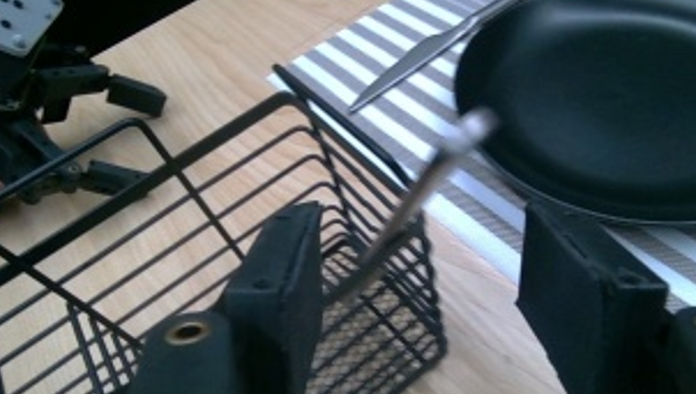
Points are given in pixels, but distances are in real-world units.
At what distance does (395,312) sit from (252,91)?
22.2 cm

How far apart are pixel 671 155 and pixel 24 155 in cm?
37.7

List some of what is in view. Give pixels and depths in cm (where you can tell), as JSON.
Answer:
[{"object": "black wire basket", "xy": [67, 229]}, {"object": "silver utensil handle", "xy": [418, 190]}, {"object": "knife", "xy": [457, 31], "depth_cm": 37.9}, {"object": "black plate", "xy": [655, 91], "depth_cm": 29.6}]

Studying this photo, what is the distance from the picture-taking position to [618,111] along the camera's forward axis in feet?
0.965

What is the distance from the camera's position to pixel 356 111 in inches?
14.05

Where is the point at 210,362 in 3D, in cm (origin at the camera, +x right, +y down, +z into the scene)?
(-1.7, 2.0, 6.2)

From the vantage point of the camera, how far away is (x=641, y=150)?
0.898 ft

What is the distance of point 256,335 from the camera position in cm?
7.2

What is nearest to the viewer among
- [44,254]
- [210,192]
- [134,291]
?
[44,254]

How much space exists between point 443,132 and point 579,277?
0.847 ft

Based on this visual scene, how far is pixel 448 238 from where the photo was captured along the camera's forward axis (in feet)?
0.912

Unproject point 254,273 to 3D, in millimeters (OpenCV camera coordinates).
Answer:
(-14, 11, 76)

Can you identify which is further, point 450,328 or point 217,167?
point 217,167

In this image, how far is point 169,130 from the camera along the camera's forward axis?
0.389 metres

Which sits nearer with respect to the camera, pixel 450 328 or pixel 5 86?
pixel 450 328

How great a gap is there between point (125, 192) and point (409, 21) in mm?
302

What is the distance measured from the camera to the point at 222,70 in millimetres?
422

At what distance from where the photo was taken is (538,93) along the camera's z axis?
0.316 m
